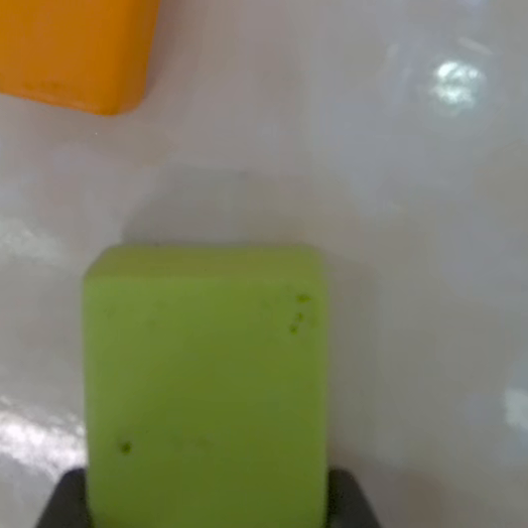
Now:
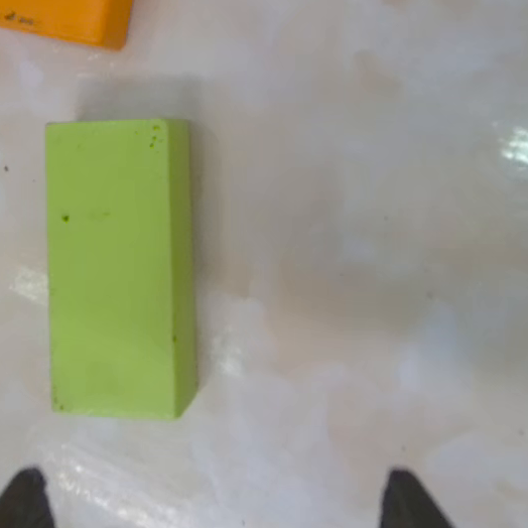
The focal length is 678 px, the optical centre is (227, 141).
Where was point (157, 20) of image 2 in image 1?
[201, 57]
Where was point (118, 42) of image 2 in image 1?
[133, 101]
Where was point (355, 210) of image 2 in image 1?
out of view
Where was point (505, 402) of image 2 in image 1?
out of view
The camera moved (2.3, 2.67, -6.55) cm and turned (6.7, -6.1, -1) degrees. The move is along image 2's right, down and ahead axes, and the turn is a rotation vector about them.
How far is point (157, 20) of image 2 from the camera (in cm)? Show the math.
In image 1: (201, 57)
Lens distortion: small, but non-square pixels can throw off triangulation
Depth ≈ 16.0 cm
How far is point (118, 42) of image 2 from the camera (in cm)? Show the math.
In image 1: (133, 101)
Lens distortion: small, but non-square pixels can throw off triangulation
Depth ≈ 15.6 cm
